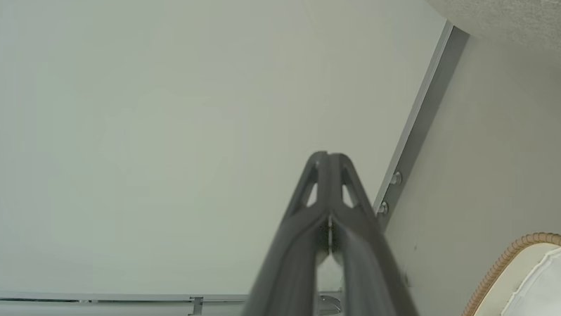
[INFO] depth to the surface at column 189, row 233 (millimeters): 887
[INFO] the surface at column 278, row 84 depth (from camera) (millimeters): 719
[INFO] nearest pick (the surface at column 422, row 162, the surface at column 413, row 12): surface at column 413, row 12
[INFO] distance from camera to the surface at column 311, row 22 (millimeters): 663
